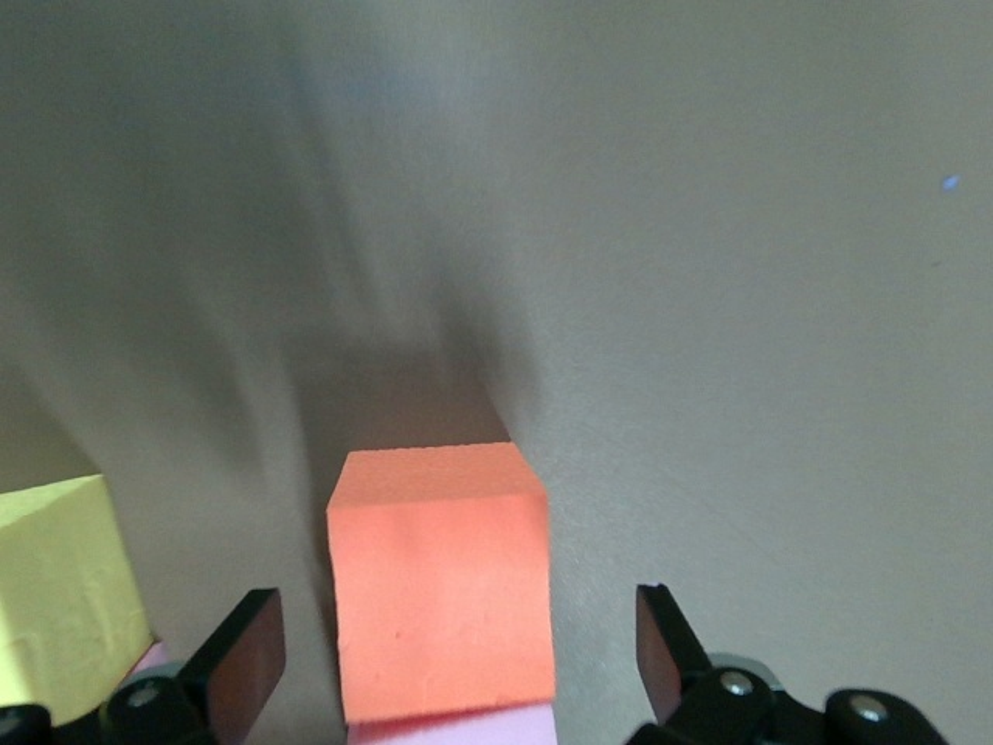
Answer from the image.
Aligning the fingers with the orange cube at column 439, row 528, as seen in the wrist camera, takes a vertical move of 2 cm up.
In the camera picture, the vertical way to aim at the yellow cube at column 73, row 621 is down.
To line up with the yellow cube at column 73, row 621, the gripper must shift left.
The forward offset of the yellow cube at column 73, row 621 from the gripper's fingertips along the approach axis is 1 cm.
